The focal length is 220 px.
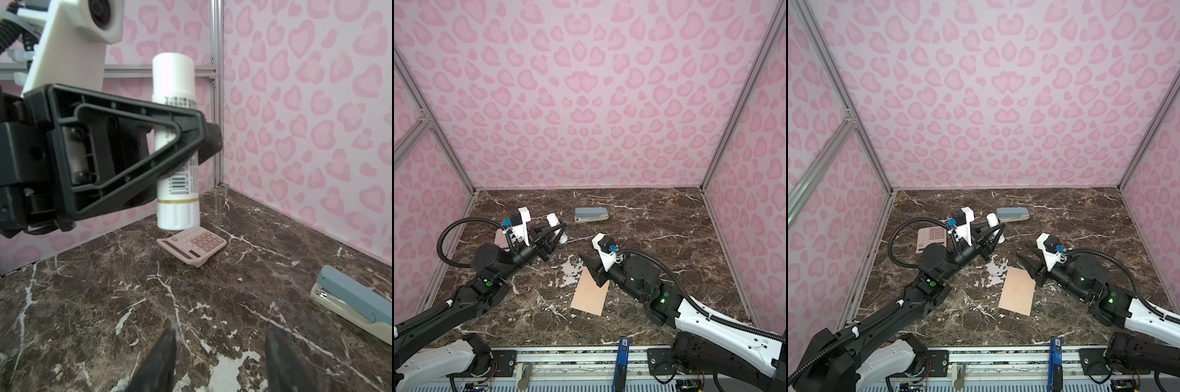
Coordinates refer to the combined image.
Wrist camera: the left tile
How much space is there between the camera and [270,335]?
8.1cm

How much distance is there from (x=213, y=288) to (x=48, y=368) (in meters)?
0.29

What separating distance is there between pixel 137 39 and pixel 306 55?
0.46m

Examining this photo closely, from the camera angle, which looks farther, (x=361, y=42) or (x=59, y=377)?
(x=361, y=42)

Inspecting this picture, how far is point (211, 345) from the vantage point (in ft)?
1.21

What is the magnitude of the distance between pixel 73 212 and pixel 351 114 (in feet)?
1.97

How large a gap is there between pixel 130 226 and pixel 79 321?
28.7 cm

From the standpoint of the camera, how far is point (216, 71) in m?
0.77

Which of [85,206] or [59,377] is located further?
[59,377]

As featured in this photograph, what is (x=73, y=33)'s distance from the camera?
0.15 metres

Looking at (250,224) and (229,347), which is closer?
(229,347)

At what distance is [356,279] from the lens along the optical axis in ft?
1.47

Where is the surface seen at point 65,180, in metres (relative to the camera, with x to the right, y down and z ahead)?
(-0.066, -0.007, 0.121)

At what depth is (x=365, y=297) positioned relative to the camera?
348 millimetres

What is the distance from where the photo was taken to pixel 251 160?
0.78 m

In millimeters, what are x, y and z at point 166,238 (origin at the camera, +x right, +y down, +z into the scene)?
(-79, 110, 623)

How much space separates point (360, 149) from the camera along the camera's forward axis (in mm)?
492
